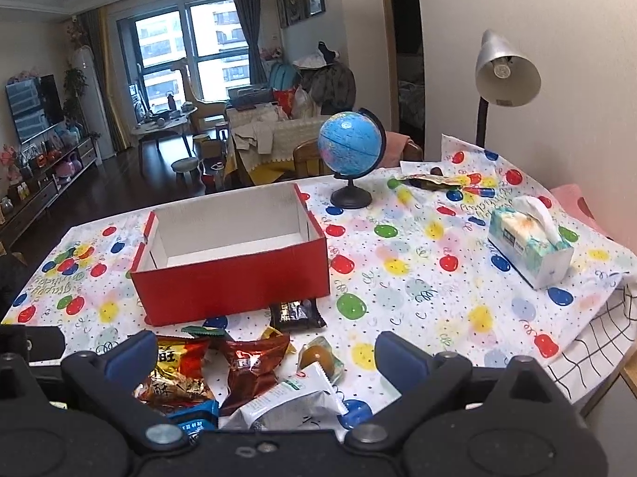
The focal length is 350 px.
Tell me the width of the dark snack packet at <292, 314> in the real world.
4cm
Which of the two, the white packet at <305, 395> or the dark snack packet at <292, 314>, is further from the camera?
the dark snack packet
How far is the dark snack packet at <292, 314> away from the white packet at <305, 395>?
15cm
